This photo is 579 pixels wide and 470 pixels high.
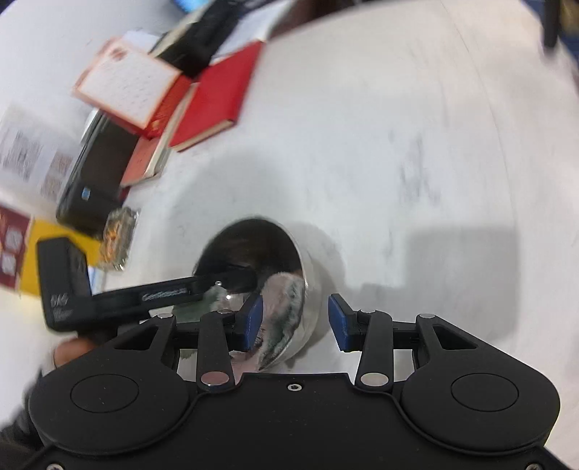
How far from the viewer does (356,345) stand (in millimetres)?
92

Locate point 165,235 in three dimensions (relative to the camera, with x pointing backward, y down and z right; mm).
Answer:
(-412, -4, -213)

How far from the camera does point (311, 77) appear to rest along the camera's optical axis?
334 millimetres

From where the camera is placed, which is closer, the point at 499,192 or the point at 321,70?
the point at 499,192

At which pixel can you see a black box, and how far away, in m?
(94, 169), 0.521 m

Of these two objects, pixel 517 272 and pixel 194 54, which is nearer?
pixel 517 272

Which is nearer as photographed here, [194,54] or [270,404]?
[270,404]

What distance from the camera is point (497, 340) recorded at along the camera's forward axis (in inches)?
5.34

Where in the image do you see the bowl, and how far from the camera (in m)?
[253,246], 0.211 m

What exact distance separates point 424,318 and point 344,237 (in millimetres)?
147

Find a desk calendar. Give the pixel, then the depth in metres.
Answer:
(126, 83), 0.428 metres

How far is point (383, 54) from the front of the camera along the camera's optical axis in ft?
0.897

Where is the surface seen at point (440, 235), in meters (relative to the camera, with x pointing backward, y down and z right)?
(-0.184, -0.002, 0.110)

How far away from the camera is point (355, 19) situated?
0.333m

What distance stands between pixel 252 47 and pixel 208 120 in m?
0.199

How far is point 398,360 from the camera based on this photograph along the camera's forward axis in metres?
0.156

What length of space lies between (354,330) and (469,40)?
0.349 meters

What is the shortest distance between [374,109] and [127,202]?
0.605 meters

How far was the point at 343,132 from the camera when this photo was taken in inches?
10.58

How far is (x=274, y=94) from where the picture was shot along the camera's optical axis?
368 mm
